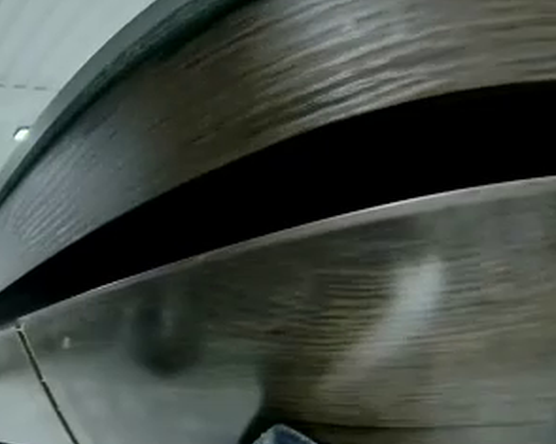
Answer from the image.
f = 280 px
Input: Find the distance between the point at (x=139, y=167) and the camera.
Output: About 10.2 centimeters from the camera.
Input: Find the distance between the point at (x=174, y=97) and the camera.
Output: About 9.5 centimeters from the camera.
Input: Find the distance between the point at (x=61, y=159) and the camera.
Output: About 11.8 centimeters from the camera.
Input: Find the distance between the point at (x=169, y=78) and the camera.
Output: About 9.5 centimeters from the camera.
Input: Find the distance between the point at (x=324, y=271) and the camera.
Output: About 8.6 centimeters from the camera.
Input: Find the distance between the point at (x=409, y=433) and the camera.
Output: About 7.8 centimeters from the camera.
